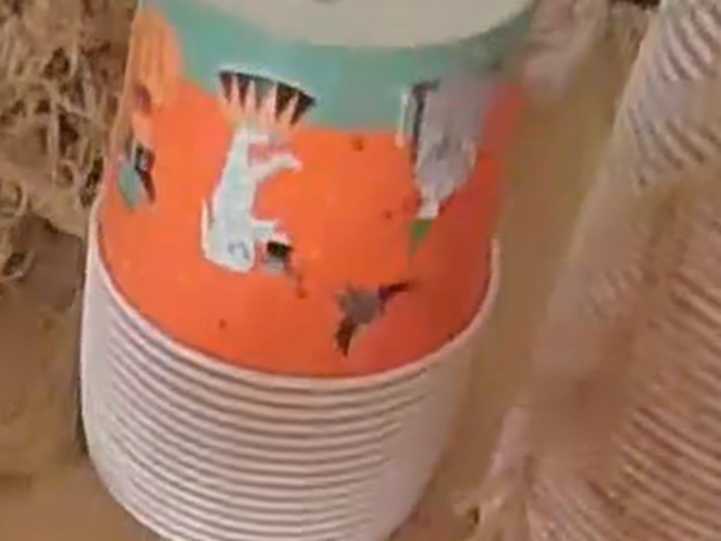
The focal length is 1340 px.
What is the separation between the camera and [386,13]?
0.46 metres

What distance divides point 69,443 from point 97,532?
4.8 cm

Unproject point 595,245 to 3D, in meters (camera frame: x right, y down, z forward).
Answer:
(0.078, -0.008, 0.500)

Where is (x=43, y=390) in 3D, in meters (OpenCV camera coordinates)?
(-0.143, 0.054, 0.599)

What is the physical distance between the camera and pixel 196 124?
1.491 ft

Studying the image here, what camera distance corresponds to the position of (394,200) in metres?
0.46

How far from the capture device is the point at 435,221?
0.48m

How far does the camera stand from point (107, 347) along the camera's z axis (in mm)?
558

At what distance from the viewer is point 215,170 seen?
457 millimetres

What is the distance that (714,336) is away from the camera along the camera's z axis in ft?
1.46

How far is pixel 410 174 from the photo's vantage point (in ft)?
1.50

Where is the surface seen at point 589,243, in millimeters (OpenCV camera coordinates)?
(77, -8, 502)

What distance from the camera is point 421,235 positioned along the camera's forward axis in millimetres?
478
